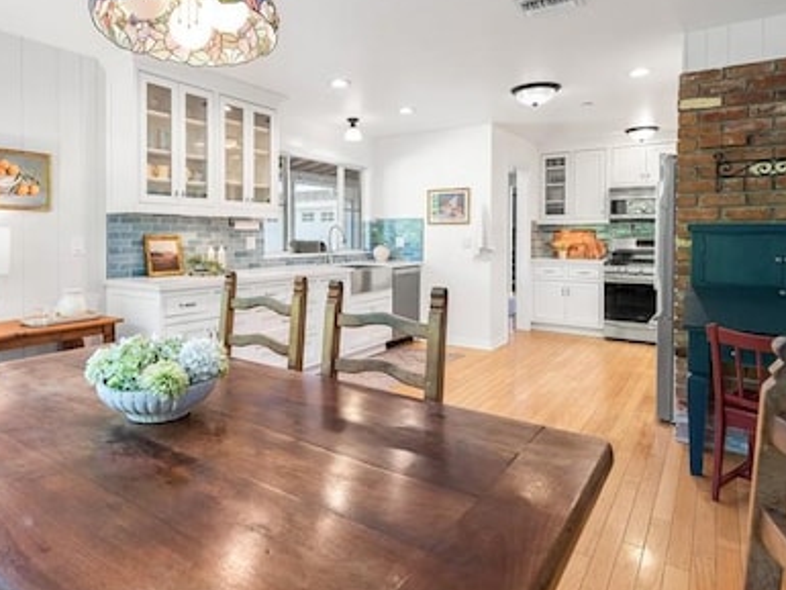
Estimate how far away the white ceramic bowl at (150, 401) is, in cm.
132.5
